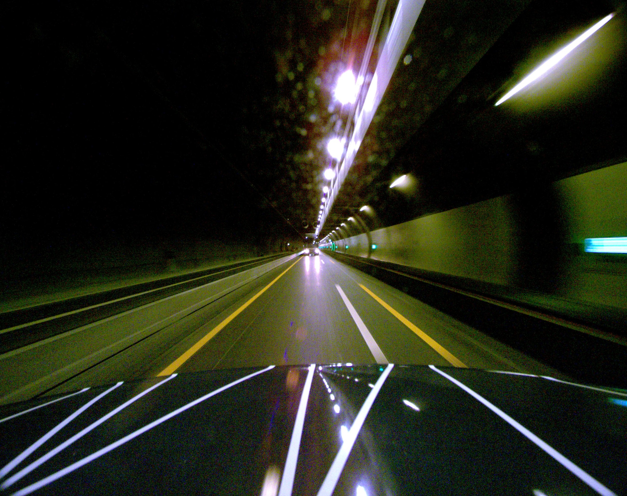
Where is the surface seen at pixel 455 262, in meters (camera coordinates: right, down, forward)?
(6.47, 0.64, 10.49)

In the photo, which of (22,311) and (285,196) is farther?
(285,196)

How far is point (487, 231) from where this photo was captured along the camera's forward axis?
27.9 ft

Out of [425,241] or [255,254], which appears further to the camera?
[255,254]

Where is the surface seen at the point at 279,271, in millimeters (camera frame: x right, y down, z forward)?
(-2289, 1610, 15549)

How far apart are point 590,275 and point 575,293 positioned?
533 mm

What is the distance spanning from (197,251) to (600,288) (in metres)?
22.6

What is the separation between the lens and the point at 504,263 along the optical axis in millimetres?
7774

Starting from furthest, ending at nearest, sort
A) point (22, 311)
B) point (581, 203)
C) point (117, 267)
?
point (117, 267) > point (22, 311) > point (581, 203)

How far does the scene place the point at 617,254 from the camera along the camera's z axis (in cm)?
483

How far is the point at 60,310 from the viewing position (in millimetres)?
7106

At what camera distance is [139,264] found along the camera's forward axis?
44.6 ft

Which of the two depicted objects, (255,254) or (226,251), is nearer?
(226,251)

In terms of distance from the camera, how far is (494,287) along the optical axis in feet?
26.1

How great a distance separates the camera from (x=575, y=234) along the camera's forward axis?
5.63 meters

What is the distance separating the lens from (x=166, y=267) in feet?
52.4

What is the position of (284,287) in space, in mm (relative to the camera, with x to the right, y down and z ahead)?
(-1184, 1649, 9637)

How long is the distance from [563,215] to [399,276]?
6.66 m

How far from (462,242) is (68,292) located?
1661cm

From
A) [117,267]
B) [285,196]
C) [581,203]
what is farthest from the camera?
[285,196]

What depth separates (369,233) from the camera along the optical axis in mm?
26157

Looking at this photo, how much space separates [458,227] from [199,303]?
10504mm

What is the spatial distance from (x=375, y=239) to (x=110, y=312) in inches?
855
